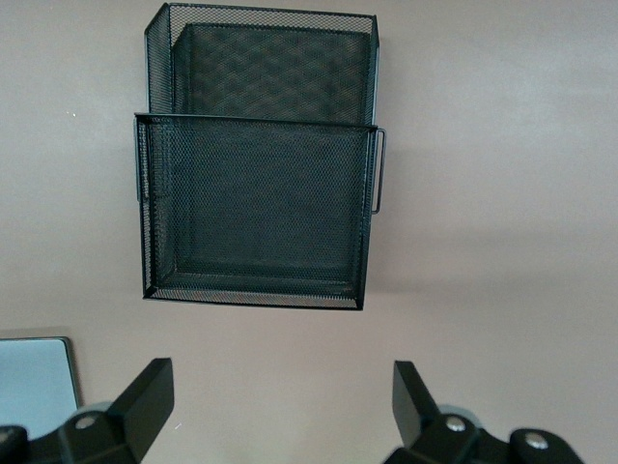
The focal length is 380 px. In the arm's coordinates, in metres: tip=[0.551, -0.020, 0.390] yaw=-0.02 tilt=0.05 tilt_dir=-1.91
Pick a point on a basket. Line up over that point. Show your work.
Basket: pixel (286, 152)
Spot straight below the gripper: (305, 231)
Error right in the picture ≈ -0.025 m
Error up in the picture ≈ 0.111 m
Picture right, in the arm's axes = (cos(yaw), sin(yaw)) = (cos(-0.02), sin(-0.02)) = (1.000, -0.020)
Picture up, in the arm's axes = (-sin(yaw), cos(yaw)) = (0.020, 1.000)
Move = error right × picture right + error up × picture up = -0.025 × (1.000, -0.020) + 0.111 × (0.020, 1.000) = (-0.023, 0.112) m
Goal = tip + move = (0.551, -0.020) + (-0.023, 0.112) = (0.528, 0.092) m
Length of the move = √((-0.023)² + 0.112²) = 0.114 m
Lined up to begin with (within 0.02 m)? 0.114 ≥ 0.02, so no
